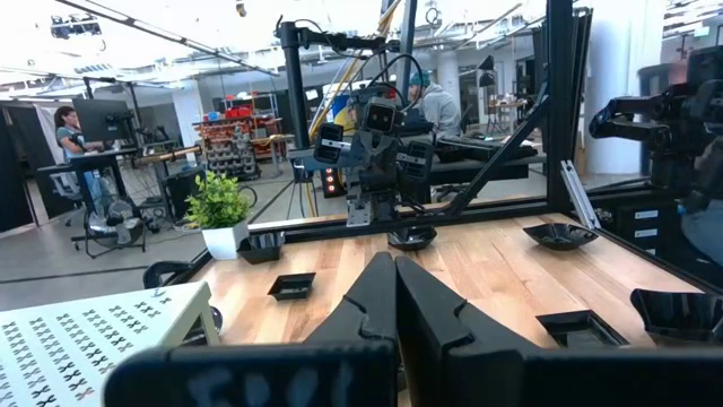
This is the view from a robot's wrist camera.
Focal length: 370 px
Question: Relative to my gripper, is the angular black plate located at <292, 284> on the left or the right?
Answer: I'm going with left.

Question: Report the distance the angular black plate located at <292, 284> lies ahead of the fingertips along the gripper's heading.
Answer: Around 30.5 cm to go.

